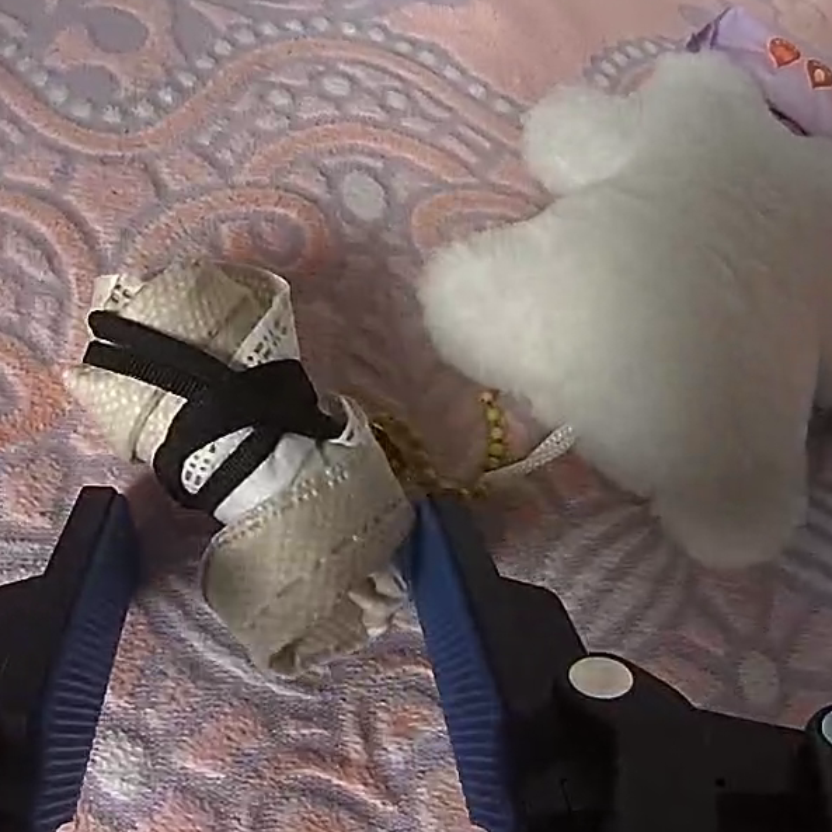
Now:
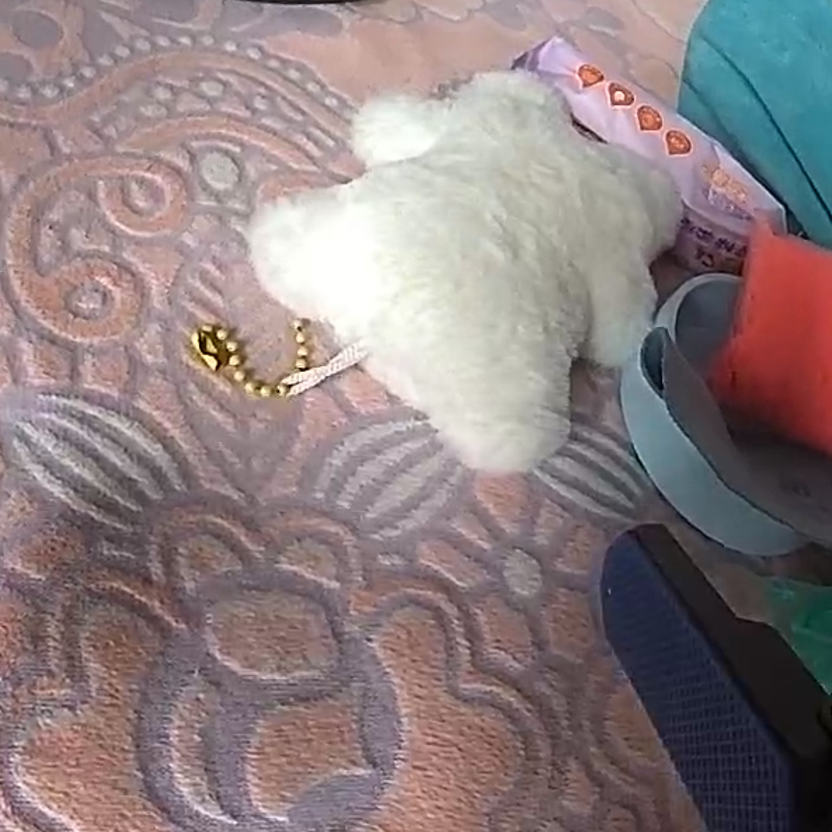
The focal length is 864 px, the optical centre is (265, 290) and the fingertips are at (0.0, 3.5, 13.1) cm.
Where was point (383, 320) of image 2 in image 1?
[600, 395]
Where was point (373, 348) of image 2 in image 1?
[587, 430]
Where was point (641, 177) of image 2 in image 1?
out of view
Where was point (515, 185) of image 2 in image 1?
[739, 212]
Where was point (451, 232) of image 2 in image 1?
[674, 280]
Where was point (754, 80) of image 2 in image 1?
out of view
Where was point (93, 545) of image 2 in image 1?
[276, 725]
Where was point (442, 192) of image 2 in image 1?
[656, 227]
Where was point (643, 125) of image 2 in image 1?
out of view
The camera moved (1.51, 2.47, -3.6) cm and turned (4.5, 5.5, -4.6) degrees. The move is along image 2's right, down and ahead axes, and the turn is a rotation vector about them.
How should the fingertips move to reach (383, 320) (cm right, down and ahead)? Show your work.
Match in image 1: (600, 395)
Lens distortion: noticeable, but triangulation still works here
With the camera's turn undone = (600, 395) rotated by (-4.5, -5.5, 4.6) degrees = (500, 483)
Disparity in y = 483 - 320 = 163 px
Pixels from centre = 483 - 290 = 193 px
Depth = (focal length * move down - pixels from centre * move ahead) / disparity = (864 * 2.47 - 193 * (-3.6)) / 163 = (2134.08 - (-694.8)) / 163 = 2828.88 / 163 = 17.4 cm
Right of the camera = (x - centre x) * depth / focal length = (383 - 265) * 17.4 / 864 = 2.4 cm
Down from the camera = (y - centre y) * depth / focal length = (320 - 290) * 17.4 / 864 = 0.6 cm
From the fingertips = (right, down, depth) - fingertips = (2.4, 0.6, 17.4) - (0.0, 3.5, 13.1) = (2.4, -2.9, 4.3) cm
Between the fingers? no
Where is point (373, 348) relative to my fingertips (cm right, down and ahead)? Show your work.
Match in image 1: (587, 430)
Lens distortion: noticeable, but triangulation still works here
With the camera's turn undone = (587, 430) rotated by (-4.5, -5.5, 4.6) degrees = (485, 517)
Disparity in y = 517 - 348 = 169 px
Pixels from centre = 517 - 290 = 227 px
Depth = (focal length * move down - pixels from centre * move ahead) / disparity = (864 * 2.47 - 227 * (-3.6)) / 169 = (2134.08 - (-817.2)) / 169 = 2951.28 / 169 = 17.5 cm
Right of the camera = (x - centre x) * depth / focal length = (373 - 265) * 17.5 / 864 = 2.2 cm
Down from the camera = (y - centre y) * depth / focal length = (348 - 290) * 17.5 / 864 = 1.2 cm
From the fingertips = (right, down, depth) - fingertips = (2.2, 1.2, 17.5) - (0.0, 3.5, 13.1) = (2.2, -2.3, 4.4) cm
Between the fingers? no
